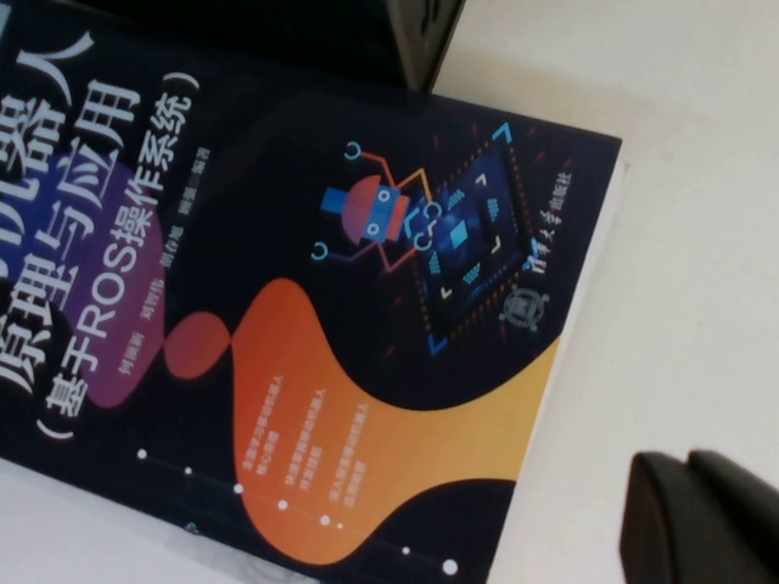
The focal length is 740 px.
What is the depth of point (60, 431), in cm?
26.7
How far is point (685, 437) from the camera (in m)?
0.282
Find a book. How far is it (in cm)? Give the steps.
Position in the image: (287, 285)
Edges: (202, 535), (313, 70)
Size in the image = √((313 − 202)² + (535 − 70)²) = 478 px
Real size ≈ 17.2 cm
Depth = focal length × real size / size in the image = 740 × 17.2 / 478 = 26.6 cm
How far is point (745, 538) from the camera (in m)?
0.088
